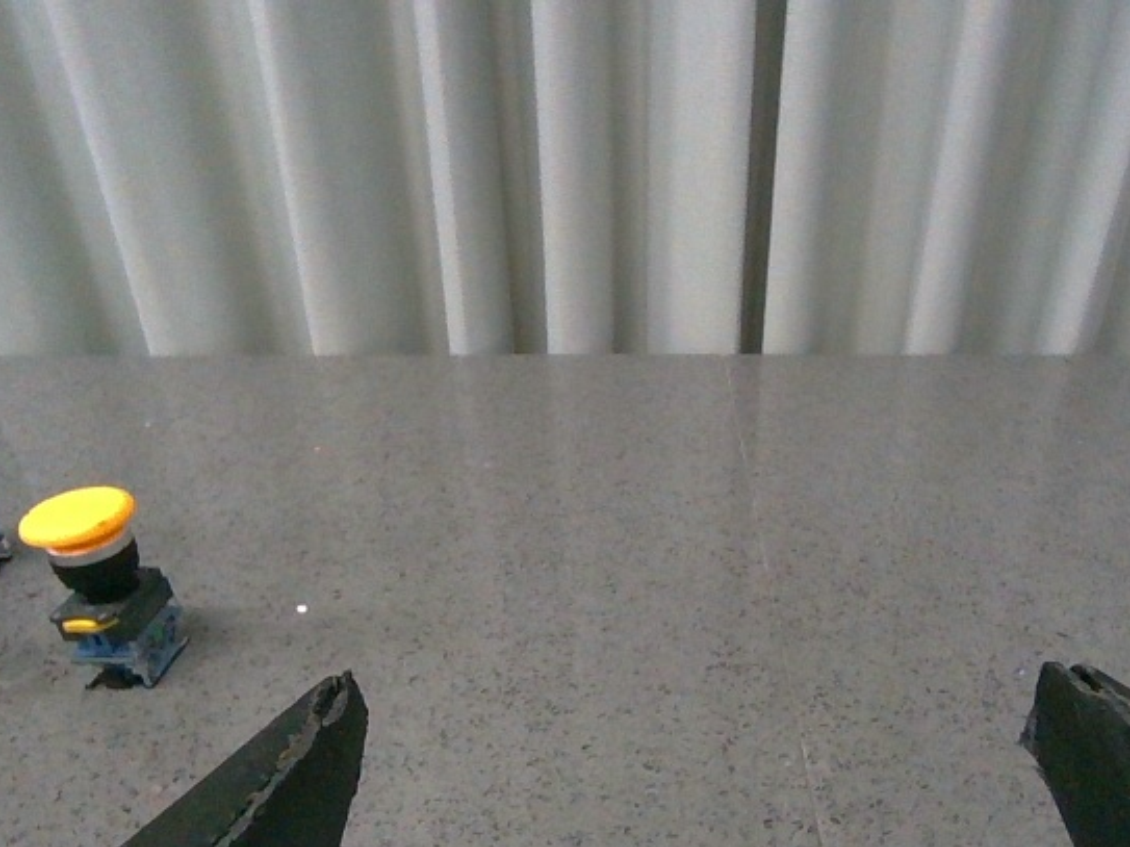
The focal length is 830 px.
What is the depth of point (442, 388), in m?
0.607
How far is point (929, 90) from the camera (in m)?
0.591
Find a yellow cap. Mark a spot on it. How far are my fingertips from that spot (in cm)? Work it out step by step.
Where the fingertips would meet: at (671, 695), depth ≈ 10.0 cm
Yellow cap: at (75, 521), depth ≈ 29.8 cm
Forward = object depth − fingertip depth = 29.8 − 10.0 = 19.8 cm
Right of the fingertips ≈ -20.0 cm
Down from the fingertips ≈ -1.8 cm
Total distance = √(forward² + right² + down²) = √(19.8² + (-20.0)² + (-1.8)²) = 28.2 cm
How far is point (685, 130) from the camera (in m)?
0.603
